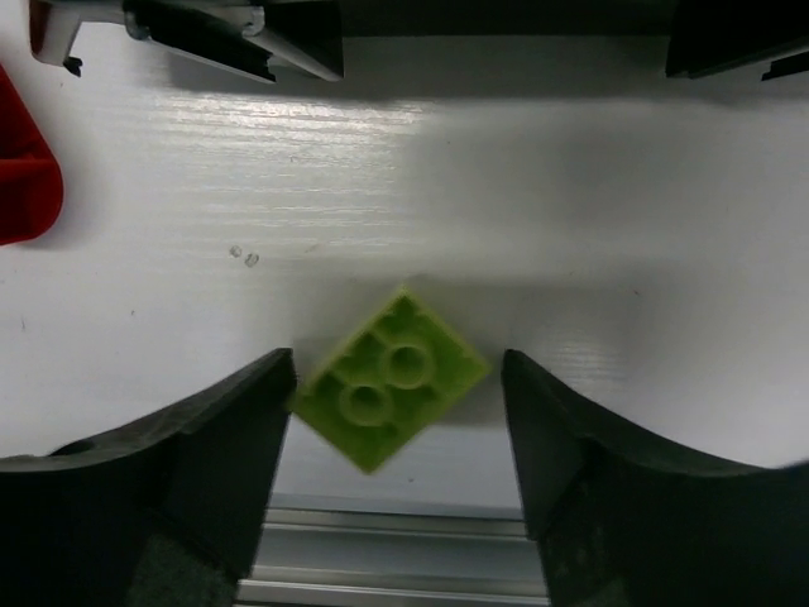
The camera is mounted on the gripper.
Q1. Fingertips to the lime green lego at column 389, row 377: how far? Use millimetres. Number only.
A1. 17

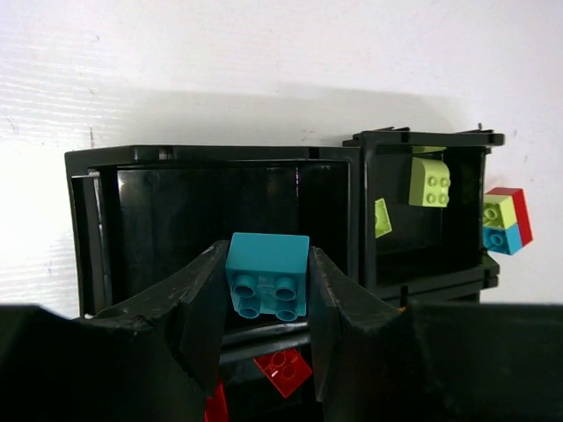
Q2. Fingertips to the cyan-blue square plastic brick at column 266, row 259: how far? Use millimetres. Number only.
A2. 17

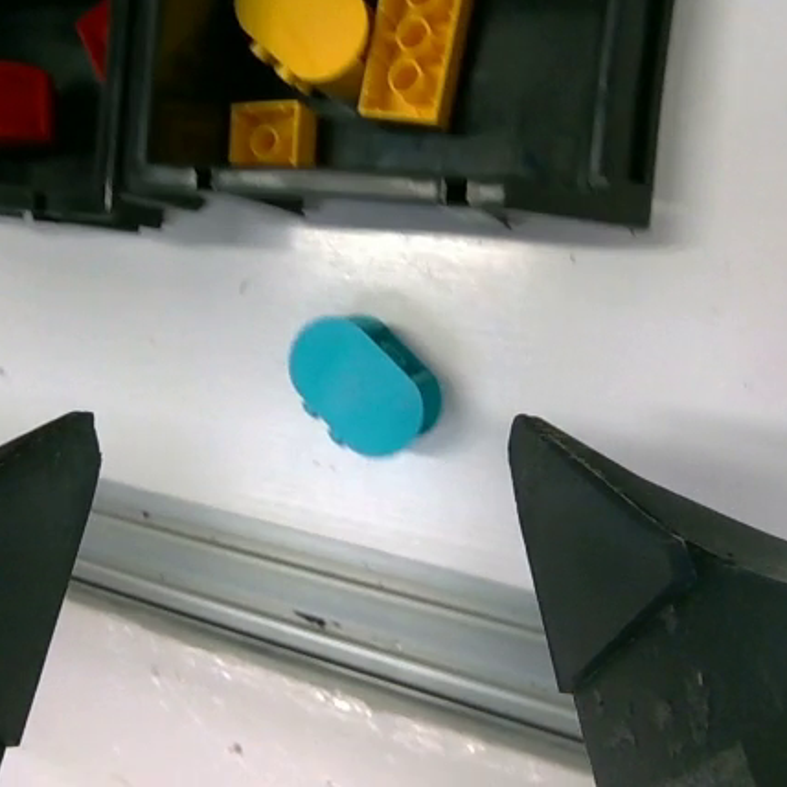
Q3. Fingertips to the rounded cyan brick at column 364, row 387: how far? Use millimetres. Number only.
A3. 136

